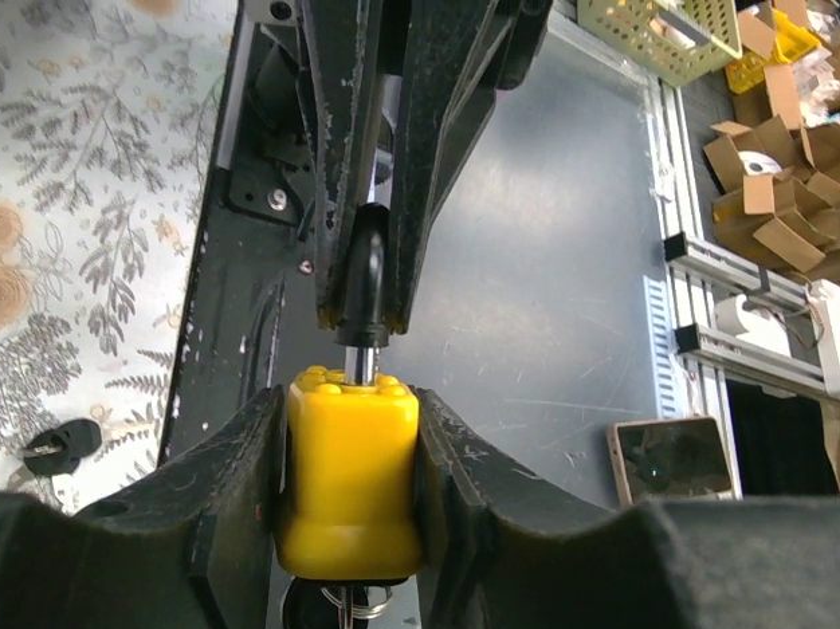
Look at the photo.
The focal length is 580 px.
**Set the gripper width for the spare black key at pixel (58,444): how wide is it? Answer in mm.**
roughly 27 millimetres

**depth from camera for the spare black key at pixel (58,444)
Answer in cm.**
The spare black key at pixel (58,444) sits about 31.1 centimetres away.

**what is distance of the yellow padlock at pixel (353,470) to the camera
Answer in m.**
0.109 metres from the camera.

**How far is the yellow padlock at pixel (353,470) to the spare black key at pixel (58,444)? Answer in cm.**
26.2 centimetres

